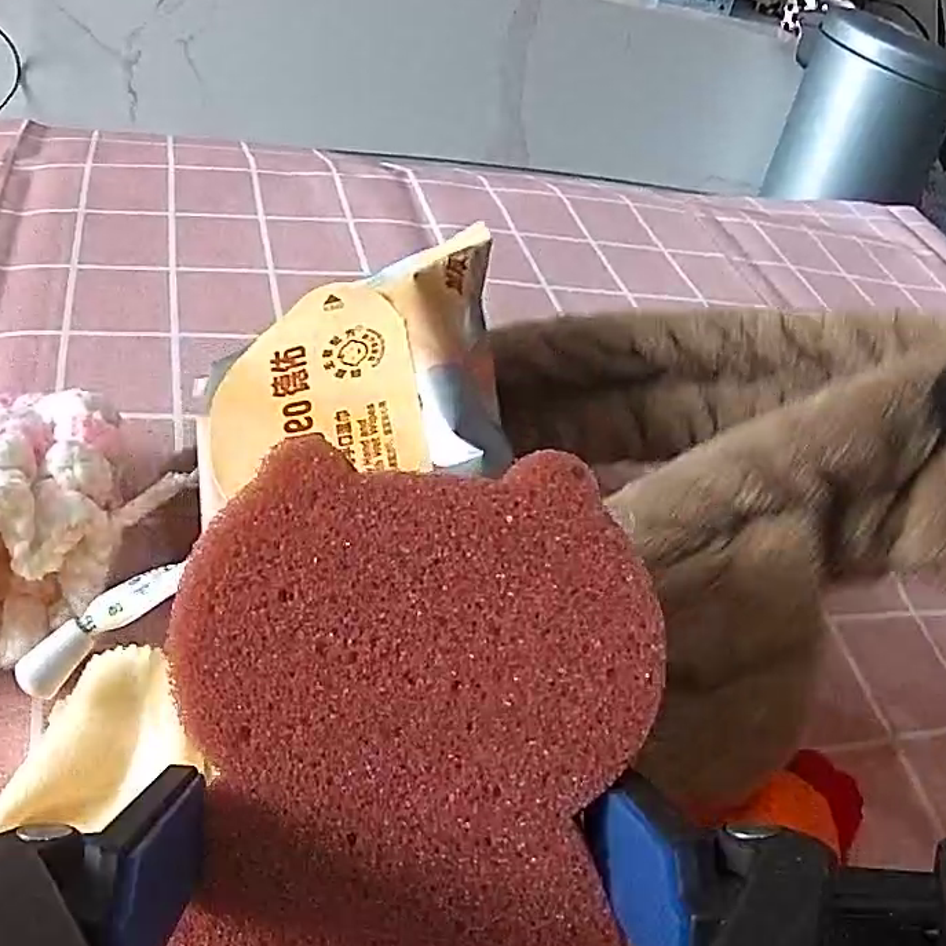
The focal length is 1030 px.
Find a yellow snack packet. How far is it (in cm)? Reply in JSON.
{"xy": [349, 383], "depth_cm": 22.0}
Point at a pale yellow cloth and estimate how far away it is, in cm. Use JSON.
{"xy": [101, 741], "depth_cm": 15.7}
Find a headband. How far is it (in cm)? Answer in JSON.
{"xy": [789, 479], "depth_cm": 17.8}
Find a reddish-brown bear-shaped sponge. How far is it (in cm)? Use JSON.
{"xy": [404, 672], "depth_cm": 13.2}
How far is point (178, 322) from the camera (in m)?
0.346
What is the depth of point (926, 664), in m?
0.291
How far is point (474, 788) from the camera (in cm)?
12.9
